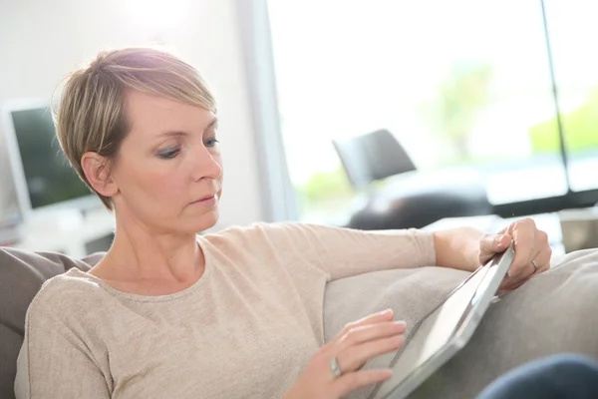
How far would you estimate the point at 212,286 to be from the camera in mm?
1297

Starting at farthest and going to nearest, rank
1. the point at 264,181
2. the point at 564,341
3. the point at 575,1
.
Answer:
1. the point at 264,181
2. the point at 575,1
3. the point at 564,341

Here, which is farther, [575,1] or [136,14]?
[136,14]

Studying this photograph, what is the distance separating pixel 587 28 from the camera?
11.2 ft

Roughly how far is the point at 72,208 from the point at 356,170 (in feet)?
5.04

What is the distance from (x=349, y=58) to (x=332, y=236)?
2.68 m

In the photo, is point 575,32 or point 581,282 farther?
point 575,32

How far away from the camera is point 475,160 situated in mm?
3832

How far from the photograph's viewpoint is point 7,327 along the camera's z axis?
4.00 ft

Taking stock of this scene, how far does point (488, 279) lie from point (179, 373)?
0.49m

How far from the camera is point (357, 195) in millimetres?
4066

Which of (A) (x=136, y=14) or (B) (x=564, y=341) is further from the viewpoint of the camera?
(A) (x=136, y=14)

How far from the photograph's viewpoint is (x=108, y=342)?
1142mm

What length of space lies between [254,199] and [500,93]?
143cm

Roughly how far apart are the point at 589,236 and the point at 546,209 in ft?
5.04

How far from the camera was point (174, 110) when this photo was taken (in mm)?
1224

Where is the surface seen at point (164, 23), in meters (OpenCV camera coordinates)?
(-0.73, -0.96, 4.07)

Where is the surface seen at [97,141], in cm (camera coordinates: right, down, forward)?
(-34, -10, 125)

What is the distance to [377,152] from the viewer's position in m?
4.00

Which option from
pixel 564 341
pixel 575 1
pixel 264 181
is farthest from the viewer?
pixel 264 181

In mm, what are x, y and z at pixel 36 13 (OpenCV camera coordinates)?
(-1457, -1032, 4141)

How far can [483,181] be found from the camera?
378 cm

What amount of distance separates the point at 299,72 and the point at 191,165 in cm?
293
